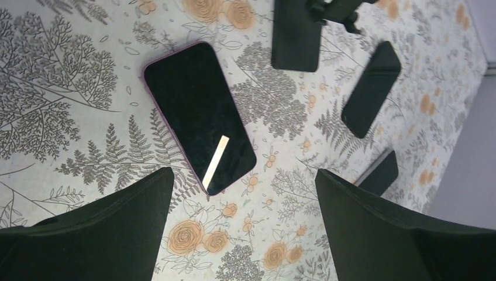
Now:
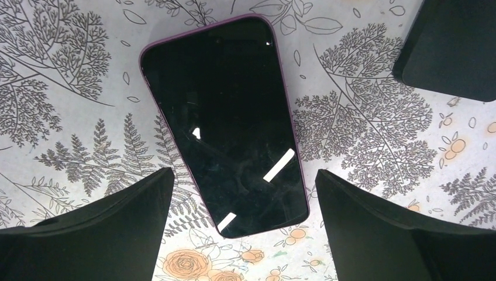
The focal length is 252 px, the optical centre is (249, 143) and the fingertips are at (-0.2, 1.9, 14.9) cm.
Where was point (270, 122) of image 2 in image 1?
[221, 100]
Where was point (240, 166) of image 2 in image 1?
[210, 134]
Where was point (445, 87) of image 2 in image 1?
[295, 67]
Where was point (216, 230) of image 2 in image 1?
[203, 192]
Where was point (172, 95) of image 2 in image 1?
[164, 93]
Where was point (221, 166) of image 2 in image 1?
[200, 136]
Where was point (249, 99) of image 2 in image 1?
[208, 88]
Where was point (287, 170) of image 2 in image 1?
[237, 131]
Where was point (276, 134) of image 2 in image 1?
[226, 108]
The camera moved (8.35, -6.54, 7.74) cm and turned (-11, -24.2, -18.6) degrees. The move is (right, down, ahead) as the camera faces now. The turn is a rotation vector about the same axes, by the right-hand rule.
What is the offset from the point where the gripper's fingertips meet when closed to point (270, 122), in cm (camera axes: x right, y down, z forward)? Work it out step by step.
Match in image 1: (221, 100)
Lens distortion: small
Corrected for the turn = (221, 100) rotated by (11, 24.2, 18.6) degrees = (356, 55)
Parallax in x = 356 - 270 = 86 px
Pixels from centre = 356 - 249 = 107 px
Depth = (focal length × move right - pixels from centre × move ahead) / parallax = (252 × 8.35 - 107 × 7.74) / 86 = (2104.2 - 828.18) / 86 = 1276.02 / 86 = 14.8 cm
Right of the camera = (x - centre x) × depth / focal length = (270 - 249) × 14.8 / 252 = 1.2 cm
Down from the camera = (y - centre y) × depth / focal length = (122 - 143) × 14.8 / 252 = -1.2 cm
Offset = (right, down, depth) - fingertips = (1.2, -1.2, 14.8) - (-0.2, 1.9, 14.9) = (1.4, -3.1, -0.1) cm
If I closed now, would that point be between the fingertips? no
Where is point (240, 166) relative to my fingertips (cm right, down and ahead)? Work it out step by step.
Match in image 1: (210, 134)
Lens distortion: small
Corrected for the turn = (210, 134) rotated by (11, 24.2, 18.6) degrees = (331, 89)
Parallax in x = 331 - 240 = 91 px
Pixels from centre = 331 - 249 = 82 px
Depth = (focal length × move right - pixels from centre × move ahead) / parallax = (252 × 8.35 - 82 × 7.74) / 91 = (2104.2 - 634.68) / 91 = 1469.52 / 91 = 16.1 cm
Right of the camera = (x - centre x) × depth / focal length = (240 - 249) × 16.1 / 252 = -0.6 cm
Down from the camera = (y - centre y) × depth / focal length = (166 - 143) × 16.1 / 252 = 1.5 cm
Offset = (right, down, depth) - fingertips = (-0.6, 1.5, 16.1) - (-0.2, 1.9, 14.9) = (-0.4, -0.4, 1.2) cm
If I closed now, would that point be between the fingertips? maybe
